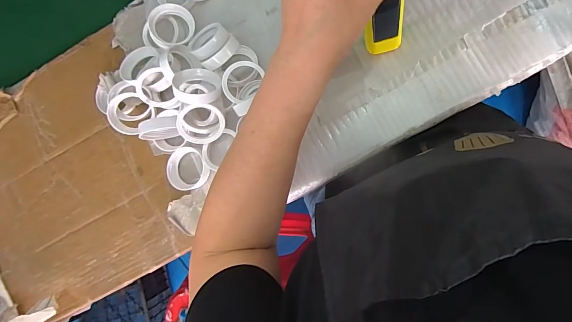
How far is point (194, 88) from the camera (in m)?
0.38
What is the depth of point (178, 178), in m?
0.41
